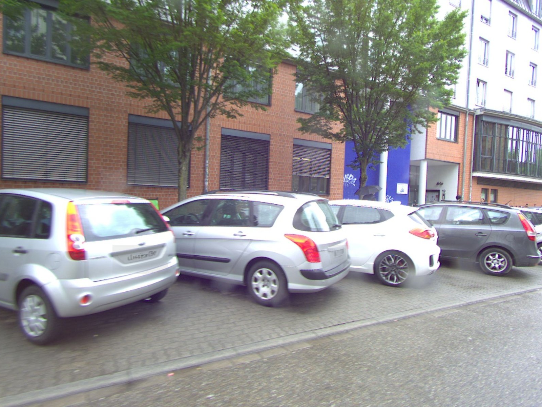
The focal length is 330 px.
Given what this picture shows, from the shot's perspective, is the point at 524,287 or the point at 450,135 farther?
the point at 450,135

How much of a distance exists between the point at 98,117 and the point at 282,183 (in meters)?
7.93

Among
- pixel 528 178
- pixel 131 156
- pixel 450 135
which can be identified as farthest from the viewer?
pixel 528 178

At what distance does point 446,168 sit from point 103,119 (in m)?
21.6

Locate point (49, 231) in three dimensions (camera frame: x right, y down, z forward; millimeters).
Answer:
(-2130, 260, 3191)

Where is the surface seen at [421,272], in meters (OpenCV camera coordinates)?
(2.67, 1.16, 5.90)

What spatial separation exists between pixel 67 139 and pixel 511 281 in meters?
13.1

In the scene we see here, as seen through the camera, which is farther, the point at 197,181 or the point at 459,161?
the point at 459,161

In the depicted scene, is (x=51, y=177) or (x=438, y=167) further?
(x=438, y=167)

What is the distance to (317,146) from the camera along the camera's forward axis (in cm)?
1658

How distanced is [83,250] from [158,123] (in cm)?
1042

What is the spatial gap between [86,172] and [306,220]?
9904mm

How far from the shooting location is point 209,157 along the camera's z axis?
13.8 m

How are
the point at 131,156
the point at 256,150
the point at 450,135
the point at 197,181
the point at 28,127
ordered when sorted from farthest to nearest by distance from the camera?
the point at 450,135 → the point at 256,150 → the point at 197,181 → the point at 131,156 → the point at 28,127

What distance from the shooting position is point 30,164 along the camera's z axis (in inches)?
425

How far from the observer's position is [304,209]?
14.7 feet

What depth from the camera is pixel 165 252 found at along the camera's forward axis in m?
4.00

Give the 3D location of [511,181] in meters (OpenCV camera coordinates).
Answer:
(18.97, -1.64, 26.43)

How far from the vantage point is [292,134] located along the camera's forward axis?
15.8 m

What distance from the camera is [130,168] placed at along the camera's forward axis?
40.6 feet

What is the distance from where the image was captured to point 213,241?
5.00 metres

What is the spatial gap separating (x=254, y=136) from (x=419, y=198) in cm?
1229

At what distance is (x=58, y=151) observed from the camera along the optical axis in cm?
1119
